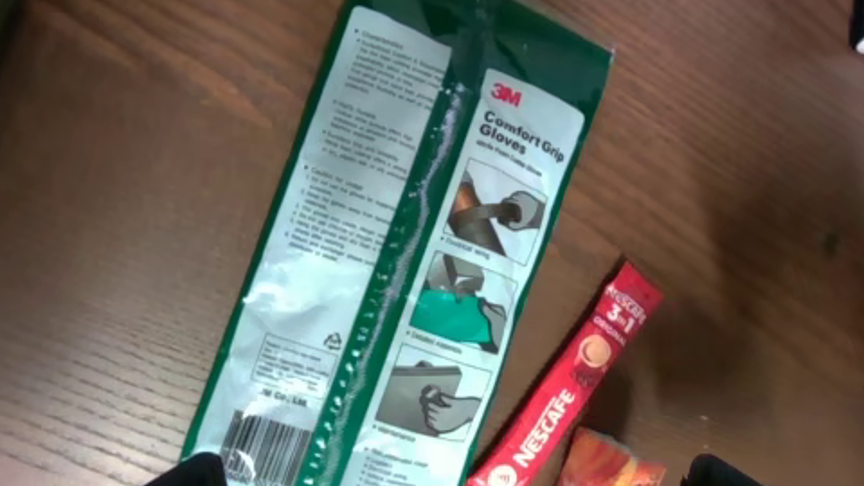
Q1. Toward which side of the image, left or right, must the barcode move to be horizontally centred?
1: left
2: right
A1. 2

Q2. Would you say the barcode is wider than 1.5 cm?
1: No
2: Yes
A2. 2

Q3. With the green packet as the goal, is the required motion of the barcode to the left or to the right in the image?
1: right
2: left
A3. 1

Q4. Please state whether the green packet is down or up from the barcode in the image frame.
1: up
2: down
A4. 1

